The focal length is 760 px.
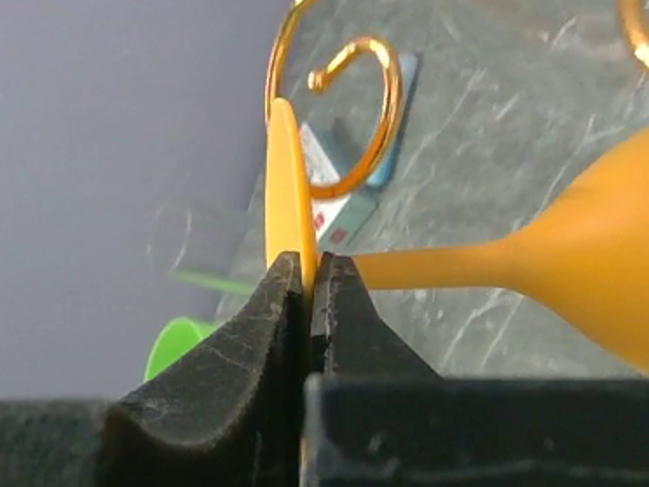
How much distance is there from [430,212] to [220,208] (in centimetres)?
29.6

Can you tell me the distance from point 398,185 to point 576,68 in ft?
0.59

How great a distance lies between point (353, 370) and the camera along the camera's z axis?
87 mm

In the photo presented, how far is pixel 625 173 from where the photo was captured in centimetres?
18.3

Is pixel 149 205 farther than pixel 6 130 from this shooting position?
Yes

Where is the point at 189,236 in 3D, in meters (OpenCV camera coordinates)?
(-0.141, -0.008, 0.804)

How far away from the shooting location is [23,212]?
0.71m

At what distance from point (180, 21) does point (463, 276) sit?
25.62 inches

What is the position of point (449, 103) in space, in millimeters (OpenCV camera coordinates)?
(103, -115, 612)

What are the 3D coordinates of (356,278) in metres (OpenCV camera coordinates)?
(0.005, 0.006, 0.125)

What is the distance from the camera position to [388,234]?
0.64 meters

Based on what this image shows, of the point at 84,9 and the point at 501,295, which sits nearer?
the point at 501,295

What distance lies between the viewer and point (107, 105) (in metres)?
0.73

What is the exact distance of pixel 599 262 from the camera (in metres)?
0.17

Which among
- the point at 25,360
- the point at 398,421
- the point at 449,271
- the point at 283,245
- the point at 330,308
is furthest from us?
the point at 25,360

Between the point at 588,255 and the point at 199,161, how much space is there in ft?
2.17

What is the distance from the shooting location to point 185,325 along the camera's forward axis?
1.781 ft

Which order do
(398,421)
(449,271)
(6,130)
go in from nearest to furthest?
(398,421) → (449,271) → (6,130)

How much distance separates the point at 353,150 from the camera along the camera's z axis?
0.70m

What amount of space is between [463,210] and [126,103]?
1.195 ft

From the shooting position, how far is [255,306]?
0.11 m
